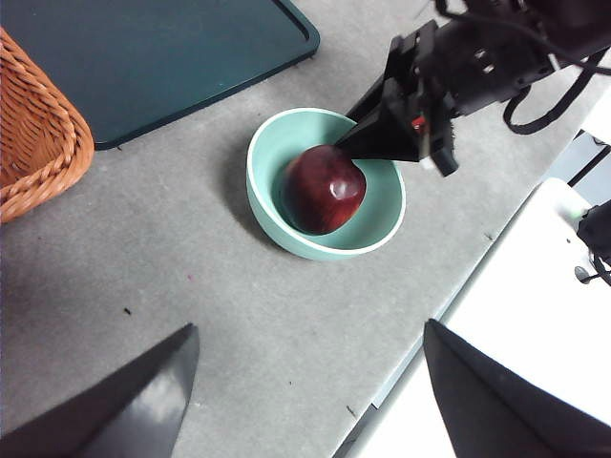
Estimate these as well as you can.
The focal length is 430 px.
Which half of the photo should I crop off to keep the part of the wicker basket seen at column 45, row 135, right or left?

right

If the wicker basket seen at column 45, row 135 swapped spots with whatever lies at the centre of the frame, would the wicker basket seen at column 45, row 135 head left or right?

right

